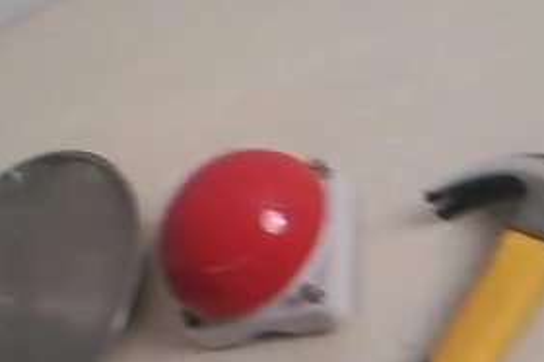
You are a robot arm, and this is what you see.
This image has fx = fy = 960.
Input: The red button less wide than 3.4 centimetres? True or false?
Output: False.
Input: What is the depth value of the red button?
Output: 44.0 centimetres.
